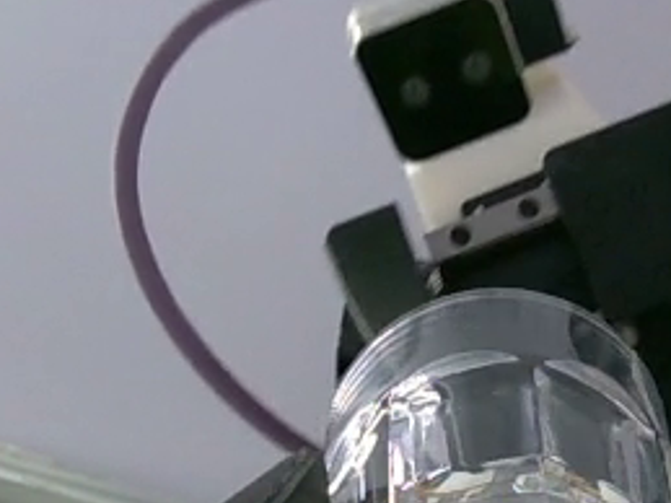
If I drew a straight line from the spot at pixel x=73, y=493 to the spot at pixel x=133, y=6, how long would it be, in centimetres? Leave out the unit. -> 43.8
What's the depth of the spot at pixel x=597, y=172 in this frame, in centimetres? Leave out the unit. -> 25.9
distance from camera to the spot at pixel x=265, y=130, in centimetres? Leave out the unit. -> 79.6
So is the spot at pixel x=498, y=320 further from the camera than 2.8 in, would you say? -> Yep
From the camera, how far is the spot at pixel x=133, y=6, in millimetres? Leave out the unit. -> 787
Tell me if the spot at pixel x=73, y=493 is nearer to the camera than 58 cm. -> Nope
